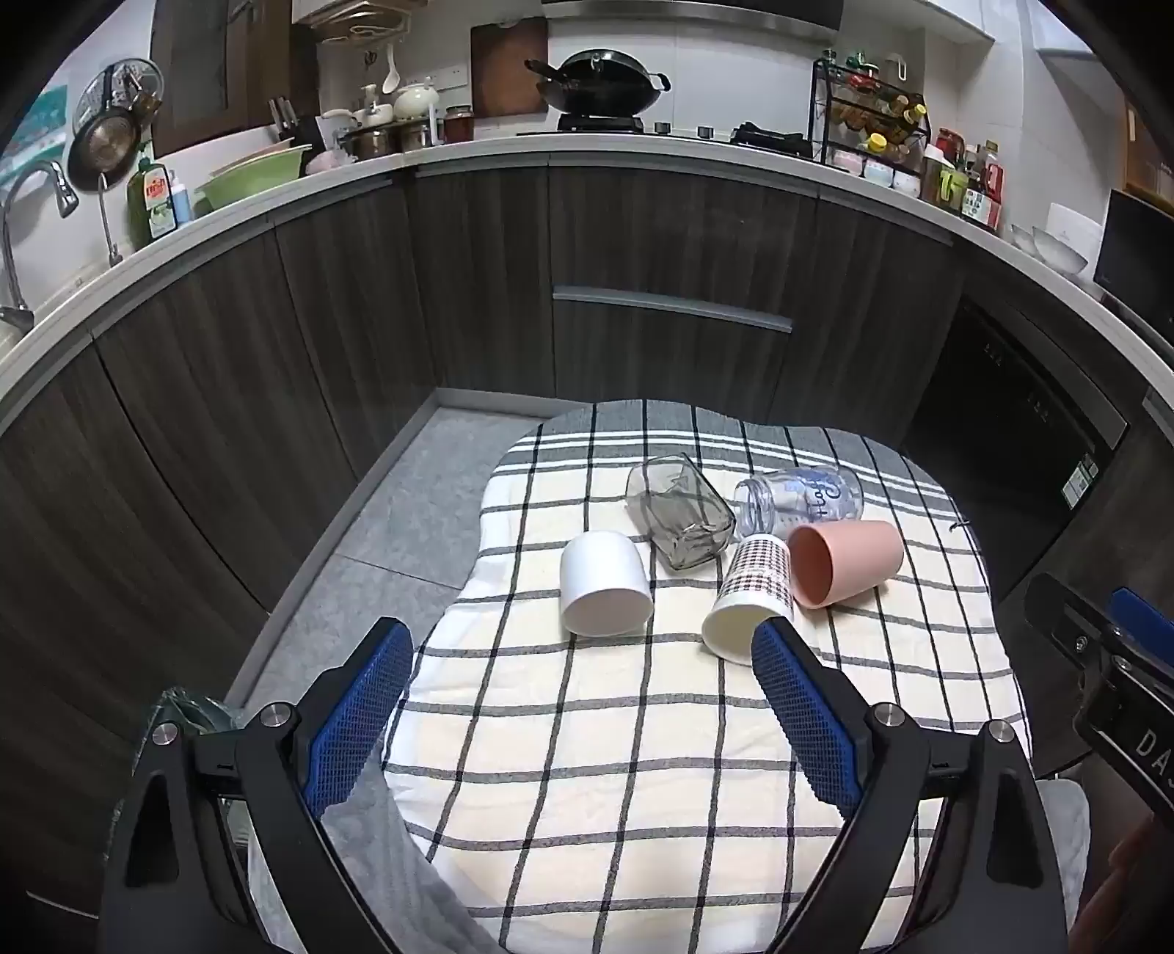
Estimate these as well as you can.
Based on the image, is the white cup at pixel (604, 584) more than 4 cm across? yes
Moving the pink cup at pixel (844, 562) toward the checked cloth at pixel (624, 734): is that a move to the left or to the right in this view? left
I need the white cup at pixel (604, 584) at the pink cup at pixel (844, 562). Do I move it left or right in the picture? right
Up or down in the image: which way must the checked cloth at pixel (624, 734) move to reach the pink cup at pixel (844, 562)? up
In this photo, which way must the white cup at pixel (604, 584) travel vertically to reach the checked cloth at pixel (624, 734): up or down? down
